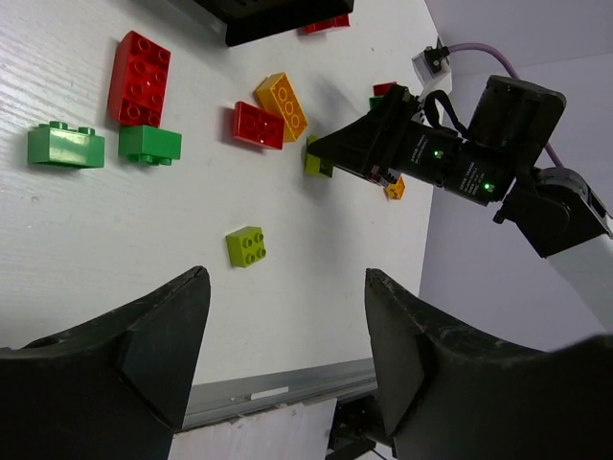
What's the distance to the yellow-green double brick at (x=245, y=243) from the camera position? I need it in cm. Use a full sentence.
Relative to the camera, the yellow-green double brick at (x=245, y=243) sits at a depth of 35.6 centimeters.
Lateral offset, tool tip to the yellow-green double brick at (x=245, y=243)? I need it in cm. Use a full sentence.
The side offset from the fingertips to the yellow-green double brick at (x=245, y=243) works out to 4.6 centimeters left.
